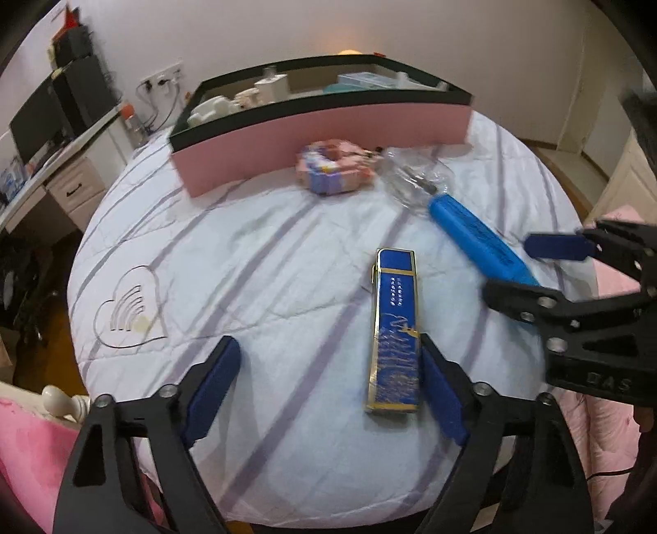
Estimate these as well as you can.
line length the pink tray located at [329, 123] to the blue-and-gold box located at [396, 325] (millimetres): 156
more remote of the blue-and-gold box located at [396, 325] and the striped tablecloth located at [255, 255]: striped tablecloth
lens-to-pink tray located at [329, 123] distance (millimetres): 173
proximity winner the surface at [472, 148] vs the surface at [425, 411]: surface at [425, 411]
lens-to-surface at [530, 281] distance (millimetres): 102
